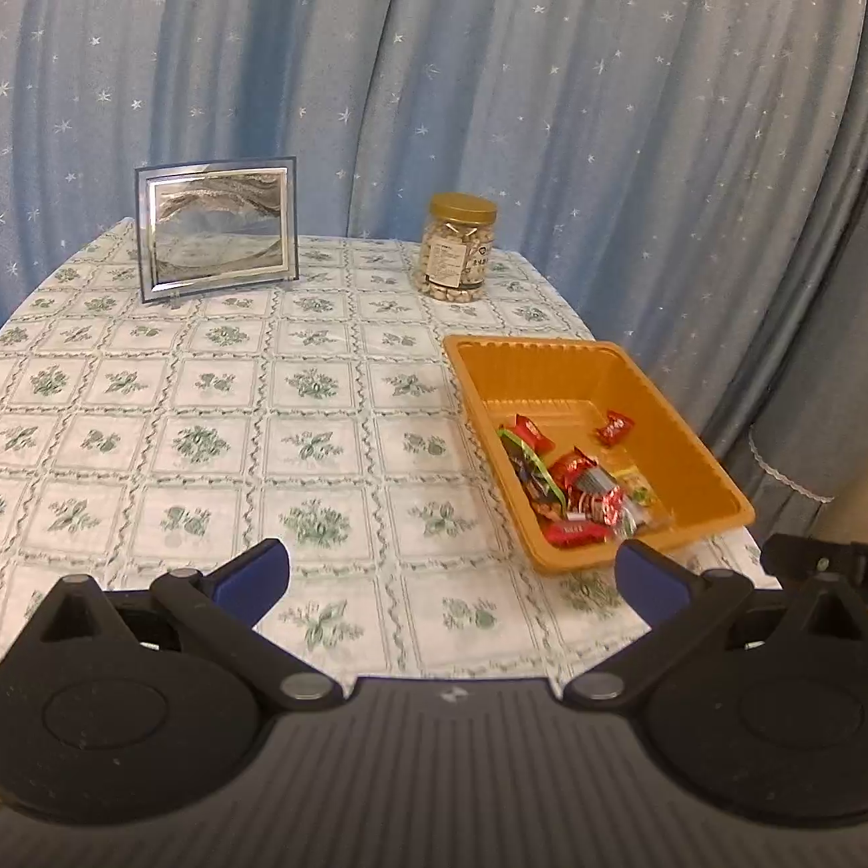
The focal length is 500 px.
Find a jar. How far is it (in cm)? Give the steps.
Position in the image: (457, 239)
Opposite edges: (421, 240), (488, 254)
Size in pixels = √((488 − 421)² + (254 − 240)²) = 68 px
Real size ≈ 9.6 cm
Depth = focal length × real size ÷ size in pixels = 500 × 9.6 ÷ 68 = 70.6 cm
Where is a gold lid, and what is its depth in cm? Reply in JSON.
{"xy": [445, 206], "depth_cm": 62.8}
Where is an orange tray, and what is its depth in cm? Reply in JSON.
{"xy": [564, 384], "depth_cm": 54.5}
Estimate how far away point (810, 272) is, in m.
1.065
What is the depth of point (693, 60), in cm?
71.9
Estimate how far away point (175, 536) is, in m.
0.323
